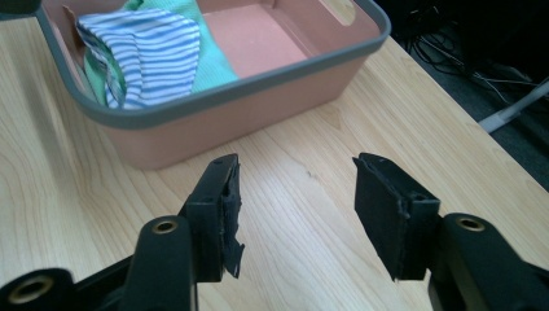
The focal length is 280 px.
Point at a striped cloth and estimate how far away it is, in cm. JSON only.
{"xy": [141, 42], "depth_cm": 26.6}
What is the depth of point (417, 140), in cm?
32.3
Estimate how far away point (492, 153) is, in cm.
34.0
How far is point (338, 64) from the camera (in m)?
0.236
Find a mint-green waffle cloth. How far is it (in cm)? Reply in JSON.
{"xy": [216, 74], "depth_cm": 26.6}
